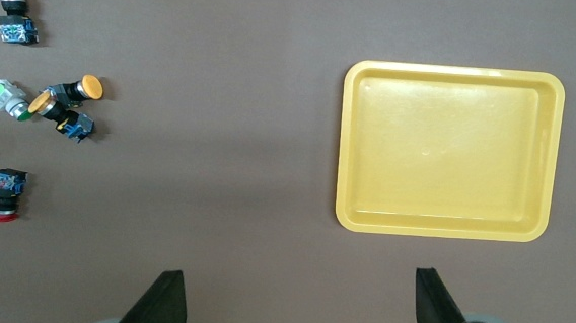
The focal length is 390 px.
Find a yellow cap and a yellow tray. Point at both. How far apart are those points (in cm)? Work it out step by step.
Yellow cap: pixel (91, 84), depth ≈ 58.6 cm
Yellow tray: pixel (449, 148), depth ≈ 62.0 cm
Offset across the image ≈ 55.7 cm
Depth offset = 62.0 - 58.6 = 3.4 cm
Straight-line distance = sqrt(offset across the image^2 + depth offset^2) = sqrt(55.7^2 + 3.4^2) = 55.8 cm
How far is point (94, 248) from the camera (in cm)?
64.1
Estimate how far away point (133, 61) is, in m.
0.606
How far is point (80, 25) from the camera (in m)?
0.600
